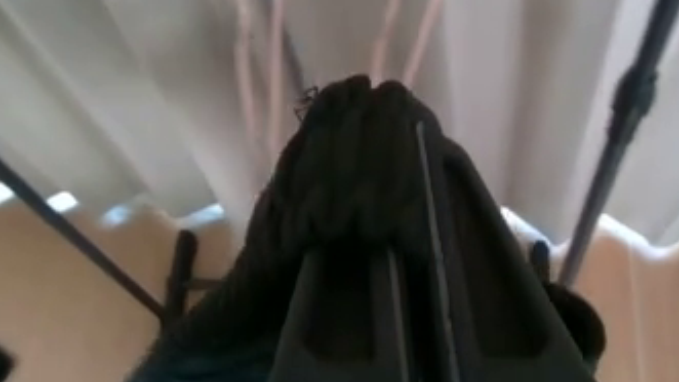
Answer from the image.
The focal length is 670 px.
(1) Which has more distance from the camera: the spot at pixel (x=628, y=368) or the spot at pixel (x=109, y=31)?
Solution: Farther: the spot at pixel (x=628, y=368)
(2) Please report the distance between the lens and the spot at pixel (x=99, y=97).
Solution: About 112cm.
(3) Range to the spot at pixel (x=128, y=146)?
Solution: 125cm, roughly.
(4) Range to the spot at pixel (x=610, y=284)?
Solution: 135cm, roughly.
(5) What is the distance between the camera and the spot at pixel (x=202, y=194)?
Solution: The camera is 146cm from the spot at pixel (x=202, y=194).
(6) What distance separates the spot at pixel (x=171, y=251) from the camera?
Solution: Somewhere near 156cm.
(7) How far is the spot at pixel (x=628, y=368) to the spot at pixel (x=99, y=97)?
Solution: Just about 107cm.
